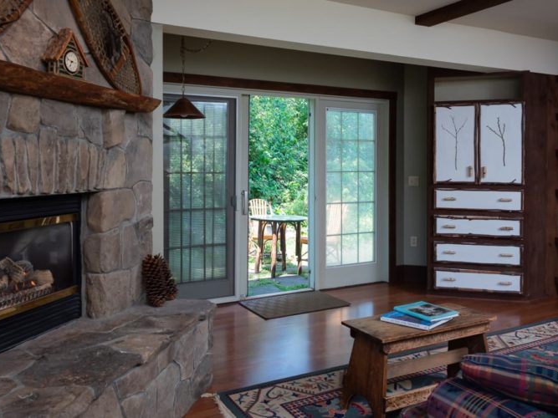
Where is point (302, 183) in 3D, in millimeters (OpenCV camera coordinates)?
(407, -444, 9134)

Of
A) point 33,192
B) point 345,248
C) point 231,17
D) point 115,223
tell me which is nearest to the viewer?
point 33,192

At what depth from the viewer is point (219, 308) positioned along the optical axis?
4701 millimetres

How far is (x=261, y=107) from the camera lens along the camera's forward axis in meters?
9.07

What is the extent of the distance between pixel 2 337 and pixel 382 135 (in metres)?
4.38

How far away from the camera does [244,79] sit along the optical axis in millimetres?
4780

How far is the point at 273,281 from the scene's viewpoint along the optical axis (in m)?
6.09

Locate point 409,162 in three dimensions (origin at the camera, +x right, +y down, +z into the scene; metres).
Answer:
(1.40, -0.50, 5.64)

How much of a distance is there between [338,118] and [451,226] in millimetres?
1569

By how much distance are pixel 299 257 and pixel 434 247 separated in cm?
189

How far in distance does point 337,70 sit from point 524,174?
2.05 m

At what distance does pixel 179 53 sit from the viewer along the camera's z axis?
4.47 meters

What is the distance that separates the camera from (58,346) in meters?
2.30

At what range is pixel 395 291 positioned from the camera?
536cm

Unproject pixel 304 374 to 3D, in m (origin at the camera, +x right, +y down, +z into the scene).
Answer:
(0.15, 0.98, 3.11)

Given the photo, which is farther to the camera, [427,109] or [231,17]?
[427,109]

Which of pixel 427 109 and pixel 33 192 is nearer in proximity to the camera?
pixel 33 192

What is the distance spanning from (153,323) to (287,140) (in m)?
6.77

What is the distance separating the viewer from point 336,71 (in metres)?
5.33

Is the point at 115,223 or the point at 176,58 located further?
the point at 176,58

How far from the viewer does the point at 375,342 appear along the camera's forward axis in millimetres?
2433

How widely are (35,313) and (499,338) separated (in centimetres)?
307

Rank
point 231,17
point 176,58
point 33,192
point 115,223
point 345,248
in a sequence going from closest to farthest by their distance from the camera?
1. point 33,192
2. point 115,223
3. point 231,17
4. point 176,58
5. point 345,248
